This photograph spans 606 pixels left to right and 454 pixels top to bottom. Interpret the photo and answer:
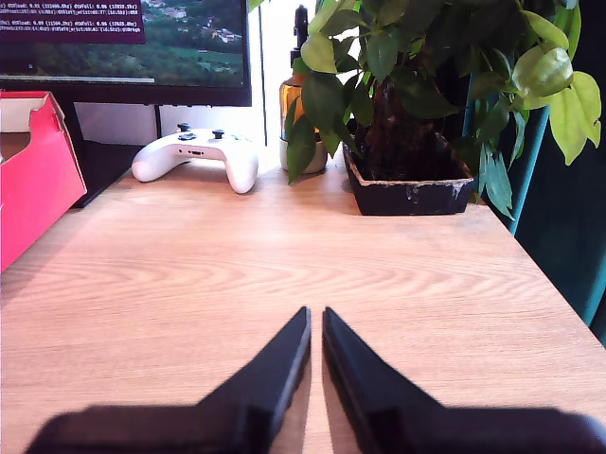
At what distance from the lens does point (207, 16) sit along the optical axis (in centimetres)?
40.5

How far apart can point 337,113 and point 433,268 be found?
0.604 feet

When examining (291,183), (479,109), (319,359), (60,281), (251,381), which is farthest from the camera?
(291,183)

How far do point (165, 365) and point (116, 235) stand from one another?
0.19 meters

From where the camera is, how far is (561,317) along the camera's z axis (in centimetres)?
33.1

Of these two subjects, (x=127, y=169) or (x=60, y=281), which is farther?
(x=127, y=169)

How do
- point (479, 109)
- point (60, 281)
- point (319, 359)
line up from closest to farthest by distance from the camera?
point (319, 359)
point (60, 281)
point (479, 109)

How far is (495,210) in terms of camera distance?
0.50 metres

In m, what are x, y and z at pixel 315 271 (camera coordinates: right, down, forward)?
(0.007, 0.040, 0.379)

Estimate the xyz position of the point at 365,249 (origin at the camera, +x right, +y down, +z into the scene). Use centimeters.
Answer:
(5.4, 2.1, 41.1)

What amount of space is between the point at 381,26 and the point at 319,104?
94 millimetres

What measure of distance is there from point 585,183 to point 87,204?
612mm

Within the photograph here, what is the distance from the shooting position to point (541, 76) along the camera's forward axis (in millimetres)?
333

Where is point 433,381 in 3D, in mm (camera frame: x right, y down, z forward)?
(80, 100, 279)

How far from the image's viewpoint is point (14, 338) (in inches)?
12.22

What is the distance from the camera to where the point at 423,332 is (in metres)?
0.32

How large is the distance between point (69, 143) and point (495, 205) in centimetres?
46.2

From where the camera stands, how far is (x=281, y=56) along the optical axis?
544mm

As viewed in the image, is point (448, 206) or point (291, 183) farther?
point (291, 183)

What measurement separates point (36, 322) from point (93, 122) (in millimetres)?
392

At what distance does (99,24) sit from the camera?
1.366ft

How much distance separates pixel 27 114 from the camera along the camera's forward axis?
0.43m

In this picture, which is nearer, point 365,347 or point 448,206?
point 365,347
